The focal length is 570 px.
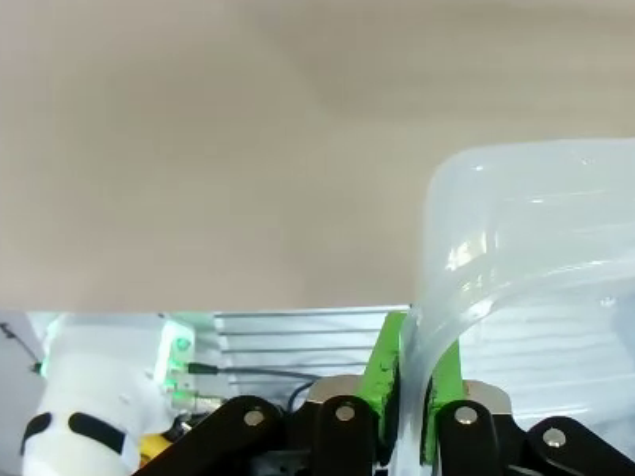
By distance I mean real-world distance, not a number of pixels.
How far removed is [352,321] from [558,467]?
562 mm

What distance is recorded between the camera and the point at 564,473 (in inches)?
3.64

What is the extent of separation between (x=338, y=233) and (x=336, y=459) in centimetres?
31.3

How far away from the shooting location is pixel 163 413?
1.991ft

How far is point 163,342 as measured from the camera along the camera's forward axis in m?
0.611

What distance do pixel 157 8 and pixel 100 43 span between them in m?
0.044

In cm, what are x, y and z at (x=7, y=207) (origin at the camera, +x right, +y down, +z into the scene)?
(-23.7, -2.0, 39.5)

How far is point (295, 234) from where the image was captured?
0.407m

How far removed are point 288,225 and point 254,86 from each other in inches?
4.16

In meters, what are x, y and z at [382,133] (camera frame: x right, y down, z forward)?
(0.041, -0.066, 0.359)

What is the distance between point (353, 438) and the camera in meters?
0.101

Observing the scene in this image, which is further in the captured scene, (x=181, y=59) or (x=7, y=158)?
(x=7, y=158)

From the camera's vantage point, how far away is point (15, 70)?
1.084 feet

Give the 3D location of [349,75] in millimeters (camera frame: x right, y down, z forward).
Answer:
(18, -98, 335)

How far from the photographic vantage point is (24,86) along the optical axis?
338 millimetres

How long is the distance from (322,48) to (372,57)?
3.1cm

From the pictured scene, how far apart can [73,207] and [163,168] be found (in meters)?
0.082

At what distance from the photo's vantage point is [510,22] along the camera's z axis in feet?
1.019

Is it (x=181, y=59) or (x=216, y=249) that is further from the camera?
(x=216, y=249)

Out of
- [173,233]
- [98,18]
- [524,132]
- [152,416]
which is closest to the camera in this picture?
[98,18]

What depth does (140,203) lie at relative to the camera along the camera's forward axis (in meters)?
0.391

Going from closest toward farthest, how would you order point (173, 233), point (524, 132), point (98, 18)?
1. point (98, 18)
2. point (524, 132)
3. point (173, 233)

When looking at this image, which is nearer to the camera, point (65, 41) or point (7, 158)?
point (65, 41)
